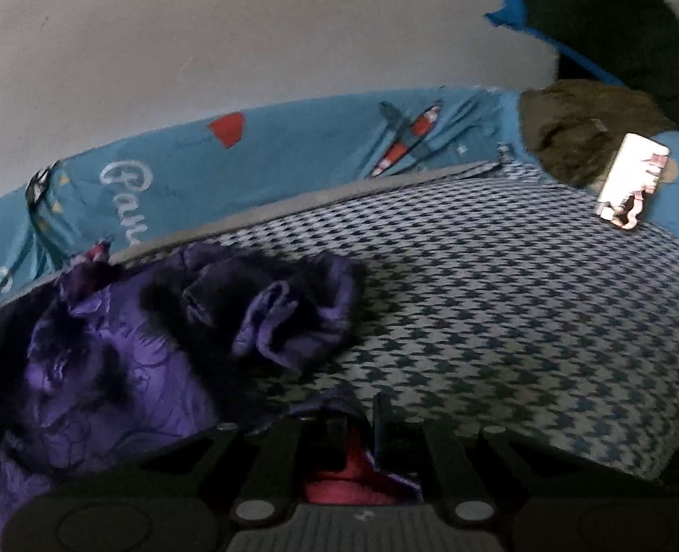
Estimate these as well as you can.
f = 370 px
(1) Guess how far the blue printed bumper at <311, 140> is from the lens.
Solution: approx. 57.8 centimeters
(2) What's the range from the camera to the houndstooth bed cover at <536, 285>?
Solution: approx. 33.9 centimeters
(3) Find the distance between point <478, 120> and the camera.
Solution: approx. 66.4 centimeters
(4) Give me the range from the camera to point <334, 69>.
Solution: approx. 64.4 centimeters
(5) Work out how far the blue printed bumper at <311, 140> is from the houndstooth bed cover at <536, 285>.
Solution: approx. 40.9 centimeters
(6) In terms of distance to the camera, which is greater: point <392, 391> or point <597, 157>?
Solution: point <597, 157>
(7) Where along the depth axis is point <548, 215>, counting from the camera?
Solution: approx. 47.5 centimeters
